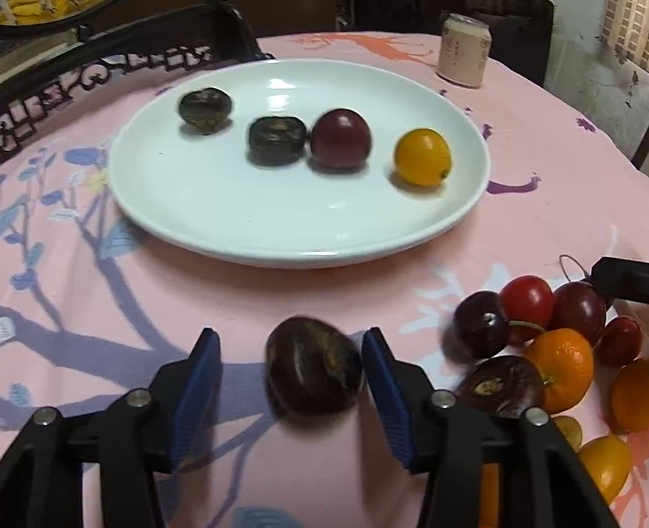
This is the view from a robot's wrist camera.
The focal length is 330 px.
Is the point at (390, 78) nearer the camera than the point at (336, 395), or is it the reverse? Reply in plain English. The point at (336, 395) is nearer the lens.
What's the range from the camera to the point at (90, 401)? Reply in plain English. Its depth is about 4.5 inches.
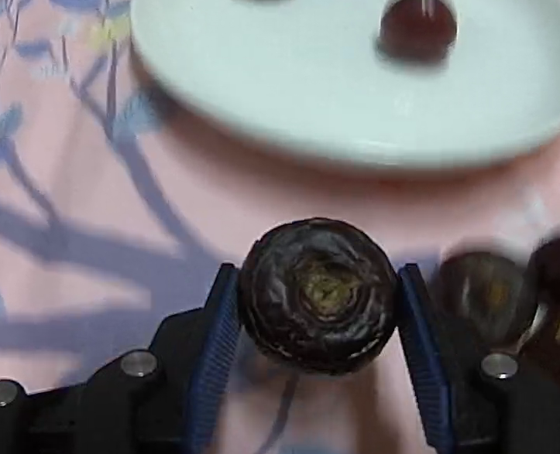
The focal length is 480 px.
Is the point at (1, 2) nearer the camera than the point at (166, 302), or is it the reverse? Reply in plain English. The point at (166, 302) is nearer the lens.
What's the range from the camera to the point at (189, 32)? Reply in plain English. Its depth is about 9.4 inches.
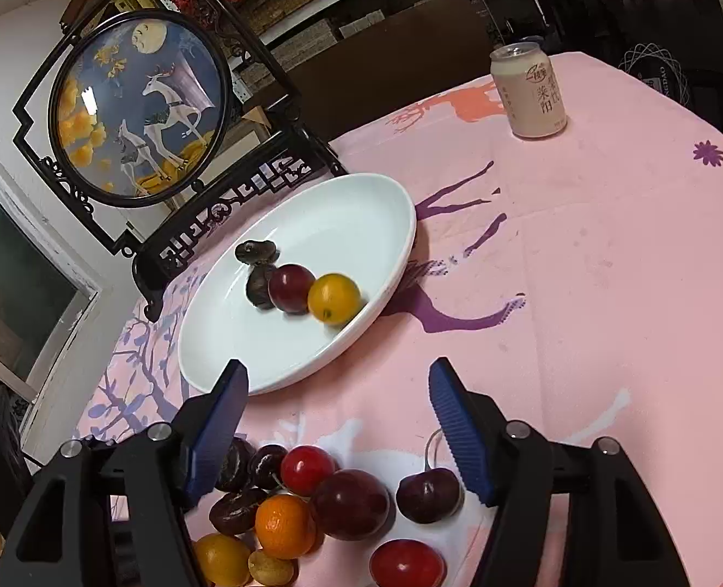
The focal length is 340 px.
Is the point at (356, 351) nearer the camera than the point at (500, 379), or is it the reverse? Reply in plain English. The point at (500, 379) is nearer the lens.
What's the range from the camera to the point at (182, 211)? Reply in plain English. Its depth is about 18.1 inches.
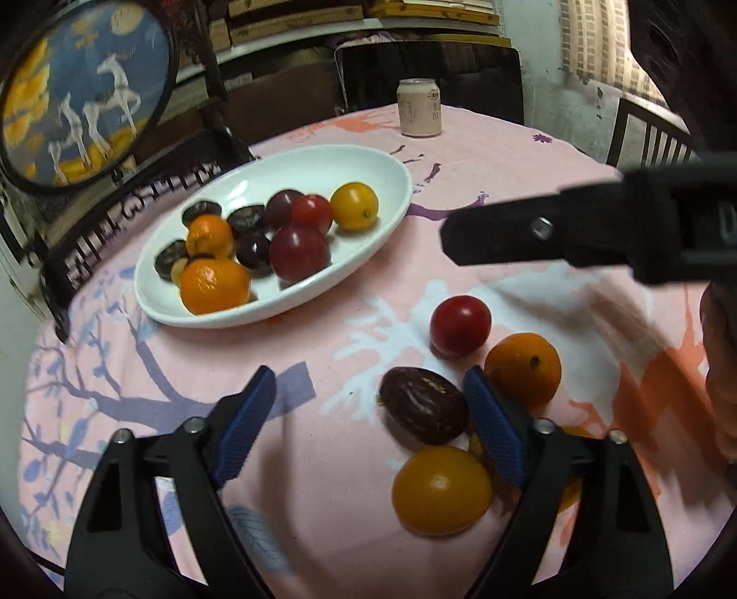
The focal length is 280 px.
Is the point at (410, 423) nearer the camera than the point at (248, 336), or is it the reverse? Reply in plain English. The point at (410, 423) is nearer the lens.
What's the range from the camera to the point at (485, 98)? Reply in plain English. Its depth is about 54.3 inches.
